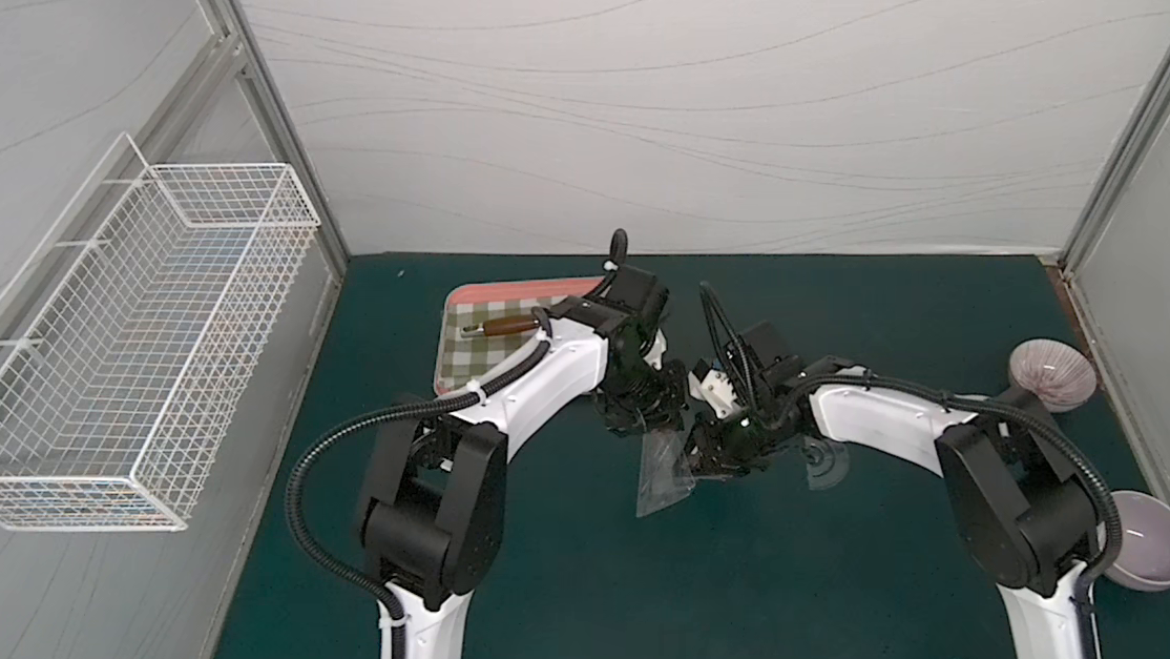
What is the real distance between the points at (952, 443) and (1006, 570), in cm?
10.1
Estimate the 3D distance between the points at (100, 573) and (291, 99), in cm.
62.0
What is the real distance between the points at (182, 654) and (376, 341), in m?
0.455
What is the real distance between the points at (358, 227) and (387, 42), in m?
0.333
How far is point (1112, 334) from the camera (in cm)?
119.6
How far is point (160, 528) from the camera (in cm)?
59.9
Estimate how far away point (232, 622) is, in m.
0.869
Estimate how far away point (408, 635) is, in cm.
57.6
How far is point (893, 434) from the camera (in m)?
0.657
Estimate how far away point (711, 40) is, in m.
0.988
